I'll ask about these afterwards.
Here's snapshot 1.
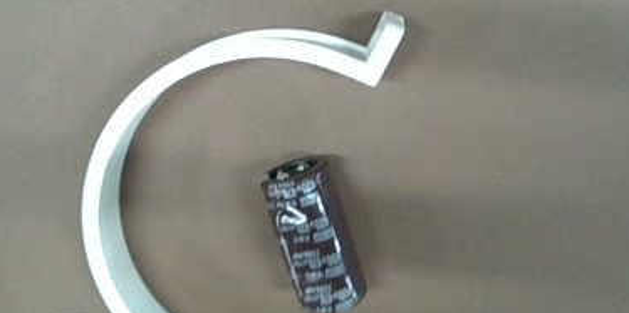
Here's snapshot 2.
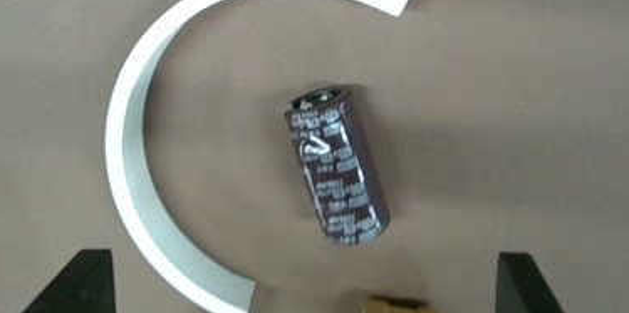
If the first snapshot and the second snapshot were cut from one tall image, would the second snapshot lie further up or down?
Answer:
down
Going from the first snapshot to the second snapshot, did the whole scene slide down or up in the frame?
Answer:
up
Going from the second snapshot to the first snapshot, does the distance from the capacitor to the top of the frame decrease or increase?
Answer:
increase
